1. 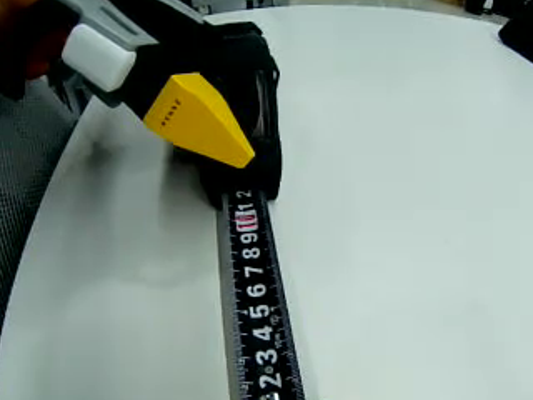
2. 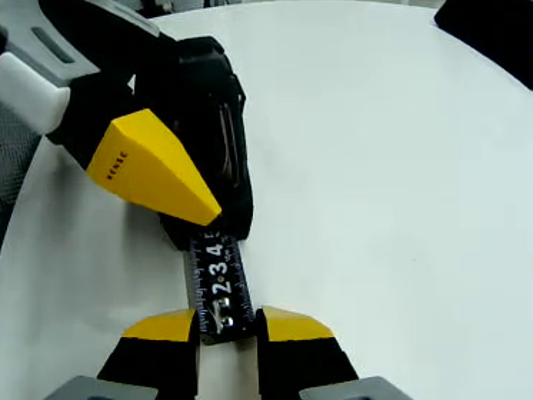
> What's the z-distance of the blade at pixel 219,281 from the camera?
about 12.6 cm
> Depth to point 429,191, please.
about 17.7 cm
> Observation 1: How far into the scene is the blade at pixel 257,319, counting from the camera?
about 13.2 cm
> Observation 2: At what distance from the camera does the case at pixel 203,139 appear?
about 11.5 cm
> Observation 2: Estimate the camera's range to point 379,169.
about 18.7 cm
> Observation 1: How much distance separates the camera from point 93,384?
about 12.5 cm
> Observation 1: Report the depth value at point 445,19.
about 49.0 cm
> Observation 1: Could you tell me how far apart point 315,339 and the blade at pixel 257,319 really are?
about 2.7 cm
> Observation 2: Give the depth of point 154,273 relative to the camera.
about 14.0 cm
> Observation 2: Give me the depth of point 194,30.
about 34.2 cm
